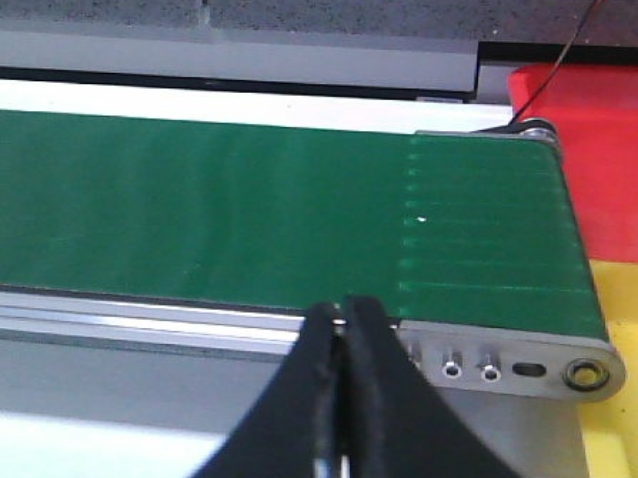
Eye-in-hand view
- Is the gripper going to be short of the green conveyor belt even after moving 9.6 cm in the direction it points? Write 1 for yes and 0 for no.
- 1
- How should I move, left or right, to get my gripper in line with the green conveyor belt?
- Right.
